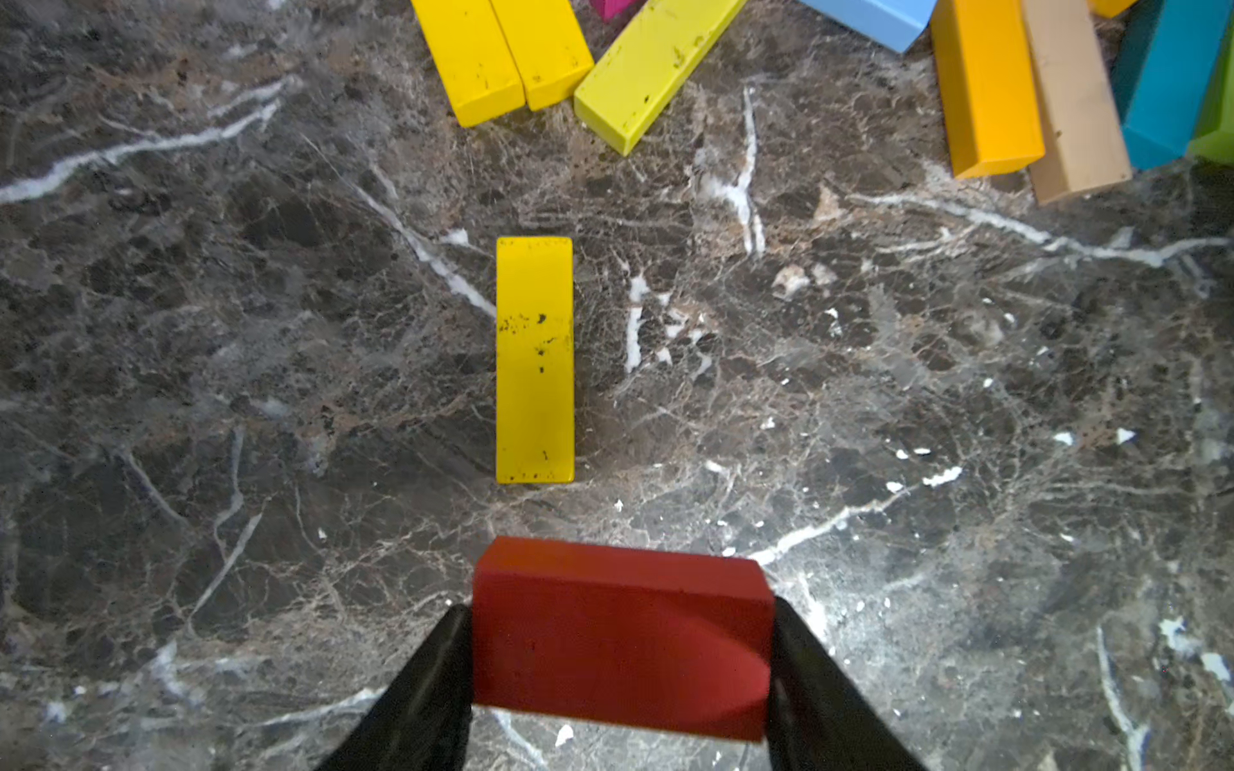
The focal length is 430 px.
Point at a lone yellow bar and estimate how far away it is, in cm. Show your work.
Pixel: (535, 361)
Edge pixels: (496, 360), (574, 360)
Apparent size = 574 - 496 = 78 px
True size: about 3.0 cm
Distance from the camera = focal length * true size / apparent size = 430 * 3.0 / 78 = 16.5 cm
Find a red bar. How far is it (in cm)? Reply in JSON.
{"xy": [621, 640], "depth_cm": 8.7}
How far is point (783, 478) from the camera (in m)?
0.18
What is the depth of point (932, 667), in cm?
18.2
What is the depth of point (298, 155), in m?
0.18
